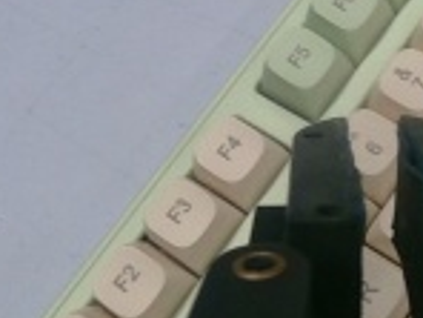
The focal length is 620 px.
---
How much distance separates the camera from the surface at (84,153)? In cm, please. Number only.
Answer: 22.0
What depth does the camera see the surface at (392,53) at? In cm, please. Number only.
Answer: 15.3
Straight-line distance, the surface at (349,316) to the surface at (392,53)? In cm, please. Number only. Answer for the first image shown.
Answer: 9.0
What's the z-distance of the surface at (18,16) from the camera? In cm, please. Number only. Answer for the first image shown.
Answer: 26.4
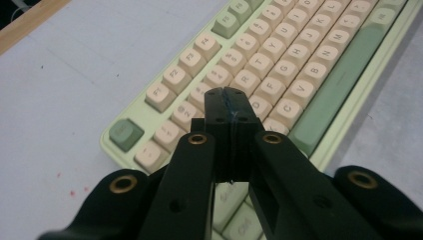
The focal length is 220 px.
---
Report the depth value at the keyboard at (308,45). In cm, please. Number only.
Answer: 16.9
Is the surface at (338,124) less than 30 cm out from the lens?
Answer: yes
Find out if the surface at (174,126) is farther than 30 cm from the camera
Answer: no
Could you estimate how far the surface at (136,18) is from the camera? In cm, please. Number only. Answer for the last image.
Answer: 26.5
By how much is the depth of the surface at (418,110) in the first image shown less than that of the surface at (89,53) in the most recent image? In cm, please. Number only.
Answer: 11.1
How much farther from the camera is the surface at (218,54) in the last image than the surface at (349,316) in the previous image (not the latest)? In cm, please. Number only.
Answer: 9.7
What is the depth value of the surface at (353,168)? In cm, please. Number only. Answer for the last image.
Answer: 6.6
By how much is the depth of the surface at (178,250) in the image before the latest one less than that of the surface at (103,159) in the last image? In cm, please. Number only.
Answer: 4.2
